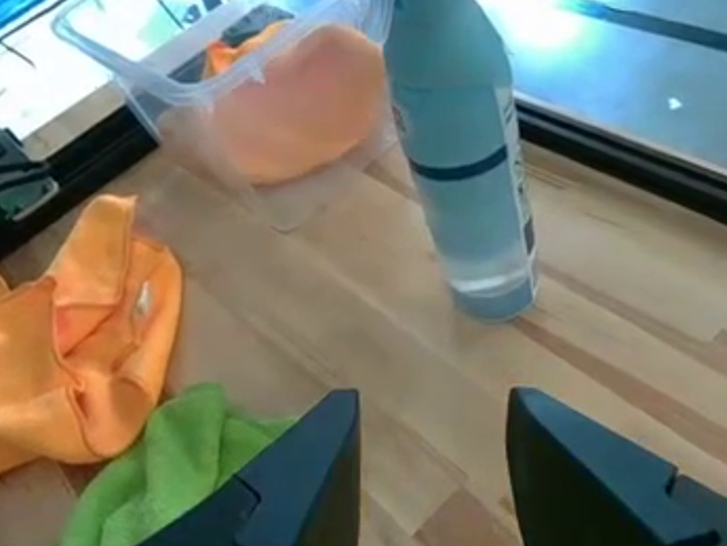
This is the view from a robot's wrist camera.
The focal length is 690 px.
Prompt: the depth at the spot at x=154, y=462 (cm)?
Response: roughly 39.1 cm

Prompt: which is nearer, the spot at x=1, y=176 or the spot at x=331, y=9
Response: the spot at x=331, y=9

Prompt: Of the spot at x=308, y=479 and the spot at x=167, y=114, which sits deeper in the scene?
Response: the spot at x=167, y=114

